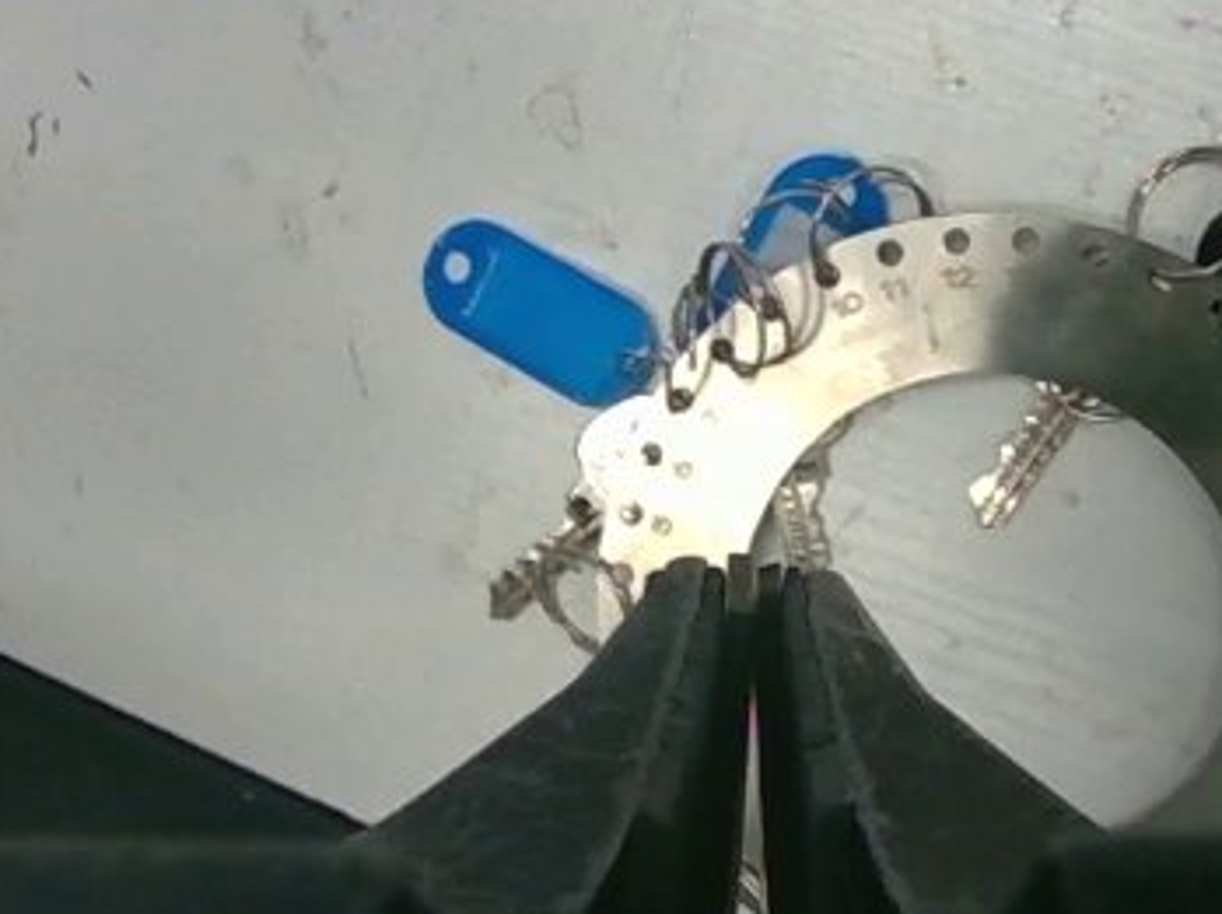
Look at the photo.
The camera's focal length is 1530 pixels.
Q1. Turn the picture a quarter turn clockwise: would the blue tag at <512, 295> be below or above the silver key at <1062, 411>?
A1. above

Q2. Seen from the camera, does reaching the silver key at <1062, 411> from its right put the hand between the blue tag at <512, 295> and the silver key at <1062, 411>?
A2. no

